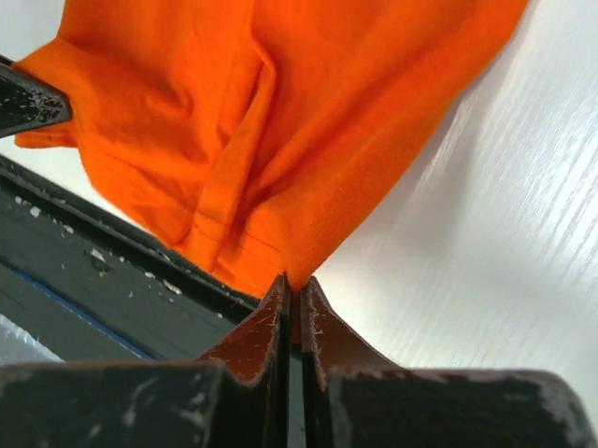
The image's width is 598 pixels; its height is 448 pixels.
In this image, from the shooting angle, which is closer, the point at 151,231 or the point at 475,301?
the point at 475,301

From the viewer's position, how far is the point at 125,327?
278 millimetres

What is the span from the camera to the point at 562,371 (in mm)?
161

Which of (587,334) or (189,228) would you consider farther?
(189,228)

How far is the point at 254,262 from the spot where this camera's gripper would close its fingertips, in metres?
0.031

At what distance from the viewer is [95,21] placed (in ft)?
0.648

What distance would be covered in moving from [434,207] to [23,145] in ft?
0.683

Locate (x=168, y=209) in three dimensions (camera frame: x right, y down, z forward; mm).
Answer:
(-62, -7, 195)

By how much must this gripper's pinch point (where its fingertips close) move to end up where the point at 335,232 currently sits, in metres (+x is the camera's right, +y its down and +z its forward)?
(0.014, -0.018, 0.002)

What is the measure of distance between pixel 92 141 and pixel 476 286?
0.186 meters

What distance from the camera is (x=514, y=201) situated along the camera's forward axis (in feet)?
0.496

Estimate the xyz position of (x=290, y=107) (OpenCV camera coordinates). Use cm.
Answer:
(-0.4, -4.9, 17.1)

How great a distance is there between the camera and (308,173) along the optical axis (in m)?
0.165

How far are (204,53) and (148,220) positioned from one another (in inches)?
3.27

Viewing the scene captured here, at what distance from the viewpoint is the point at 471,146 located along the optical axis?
153 mm

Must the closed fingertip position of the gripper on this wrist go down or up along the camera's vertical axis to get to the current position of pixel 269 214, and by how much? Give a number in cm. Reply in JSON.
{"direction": "up", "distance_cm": 2.5}

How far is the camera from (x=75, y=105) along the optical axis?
0.625 ft

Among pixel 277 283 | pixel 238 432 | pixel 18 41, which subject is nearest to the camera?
pixel 238 432

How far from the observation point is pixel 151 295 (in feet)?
0.849

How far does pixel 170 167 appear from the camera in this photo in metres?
0.191

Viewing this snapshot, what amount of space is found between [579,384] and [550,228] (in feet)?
0.221

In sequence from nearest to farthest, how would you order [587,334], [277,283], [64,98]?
1. [277,283]
2. [587,334]
3. [64,98]

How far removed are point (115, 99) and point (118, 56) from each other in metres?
0.025

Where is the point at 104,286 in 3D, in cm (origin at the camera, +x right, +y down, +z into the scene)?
(-13.3, 4.2, 27.7)

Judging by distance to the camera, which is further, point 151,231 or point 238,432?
point 151,231

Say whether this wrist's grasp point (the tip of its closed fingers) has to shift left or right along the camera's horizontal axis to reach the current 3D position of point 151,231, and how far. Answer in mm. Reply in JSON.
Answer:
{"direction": "left", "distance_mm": 72}

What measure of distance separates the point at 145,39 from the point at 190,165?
0.213 feet
